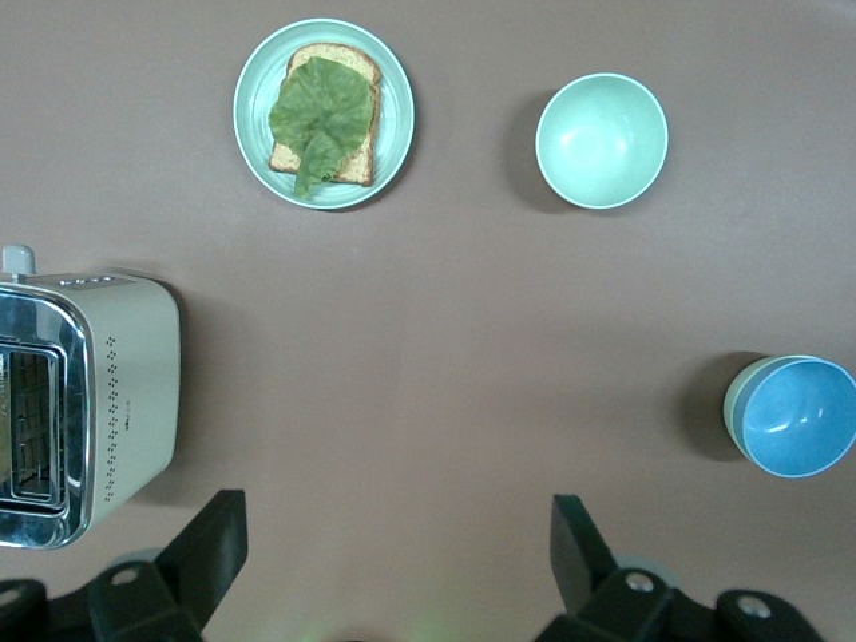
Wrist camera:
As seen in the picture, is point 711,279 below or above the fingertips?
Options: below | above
above
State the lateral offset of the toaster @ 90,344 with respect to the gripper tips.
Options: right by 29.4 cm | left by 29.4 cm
left by 29.4 cm
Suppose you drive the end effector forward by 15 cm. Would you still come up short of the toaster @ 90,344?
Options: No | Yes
Yes
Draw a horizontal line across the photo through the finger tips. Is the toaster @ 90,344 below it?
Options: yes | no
no
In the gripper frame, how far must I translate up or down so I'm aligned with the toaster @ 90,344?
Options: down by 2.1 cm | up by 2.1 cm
up by 2.1 cm
